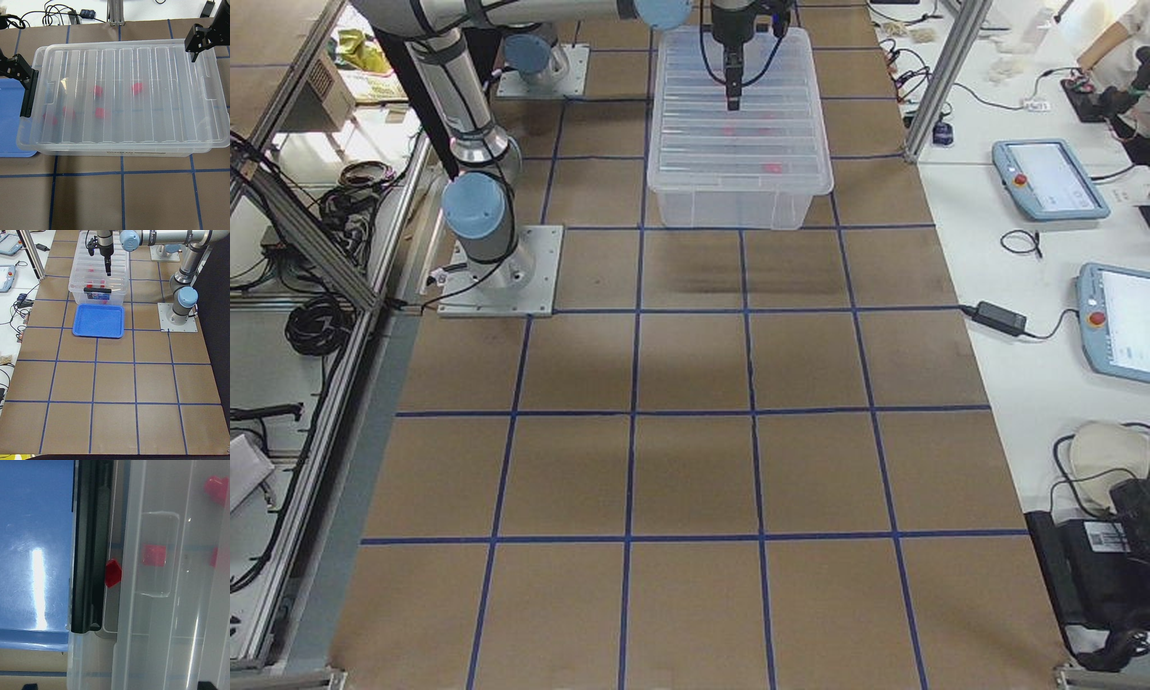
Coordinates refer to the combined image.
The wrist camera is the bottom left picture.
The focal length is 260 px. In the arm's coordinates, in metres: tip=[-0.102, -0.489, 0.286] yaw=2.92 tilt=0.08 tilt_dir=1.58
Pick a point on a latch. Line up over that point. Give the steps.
Latch: at (89, 543)
Spot straight below the gripper: (101, 597)
Error right in the image ~ -0.015 m
Error up in the image ~ 0.089 m
Image right, in the arm's axes = (cos(yaw), sin(yaw)) = (cos(2.92), sin(2.92)) = (-0.976, 0.220)
Image up, in the arm's axes = (-sin(yaw), cos(yaw)) = (-0.220, -0.976)
Move = error right * image right + error up * image up = -0.015 * (-0.976, 0.220) + 0.089 * (-0.220, -0.976) = (-0.005, -0.090) m
New position = tip + move = (-0.102, -0.489) + (-0.005, -0.090) = (-0.107, -0.579) m
Distance to move = sqrt((-0.005)**2 + (-0.090)**2) = 0.090 m
Lined up before the move (within 0.02 m)? 0.090 >= 0.02, so no
